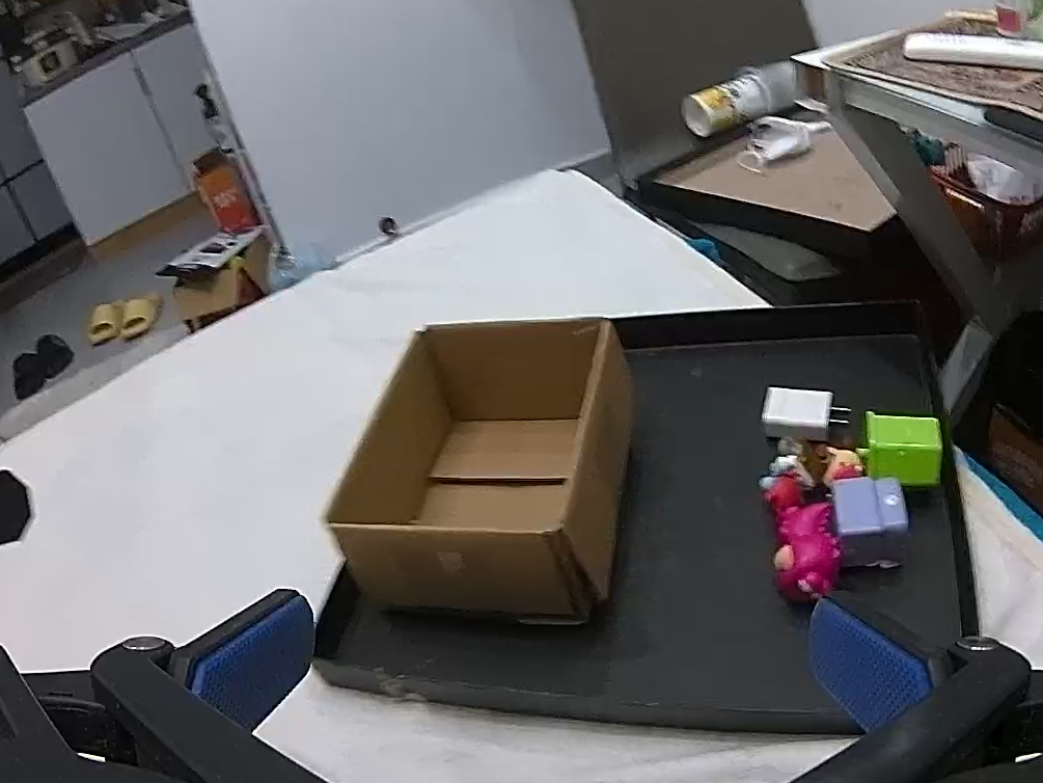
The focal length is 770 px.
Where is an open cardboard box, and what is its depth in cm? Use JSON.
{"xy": [491, 487], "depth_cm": 59.4}
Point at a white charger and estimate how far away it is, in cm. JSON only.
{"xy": [795, 411], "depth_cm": 55.8}
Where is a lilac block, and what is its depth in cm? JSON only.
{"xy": [871, 520], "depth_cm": 44.3}
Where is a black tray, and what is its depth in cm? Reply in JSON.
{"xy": [702, 658], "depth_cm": 45.0}
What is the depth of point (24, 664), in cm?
56.2
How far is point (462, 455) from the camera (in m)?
0.62
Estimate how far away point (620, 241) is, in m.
0.86
